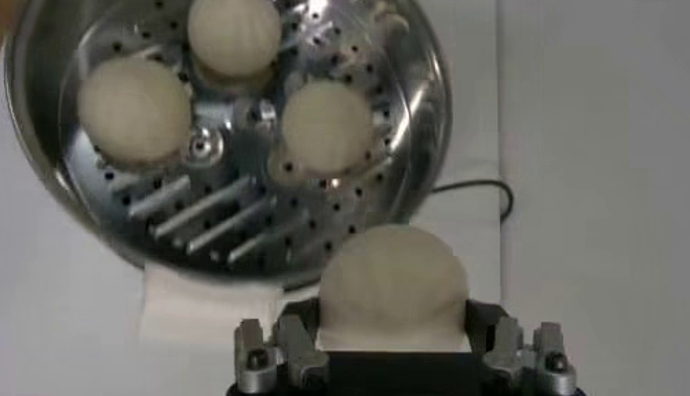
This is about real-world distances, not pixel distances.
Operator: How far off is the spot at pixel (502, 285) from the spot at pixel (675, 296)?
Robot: Around 278 mm
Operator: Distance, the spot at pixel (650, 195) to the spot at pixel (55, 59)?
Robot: Around 744 mm
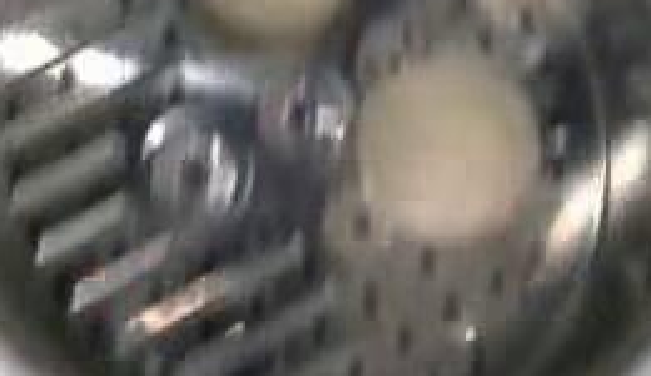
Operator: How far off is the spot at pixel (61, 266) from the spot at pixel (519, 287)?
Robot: Around 191 mm
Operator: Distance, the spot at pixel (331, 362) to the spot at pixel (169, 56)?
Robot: Around 144 mm
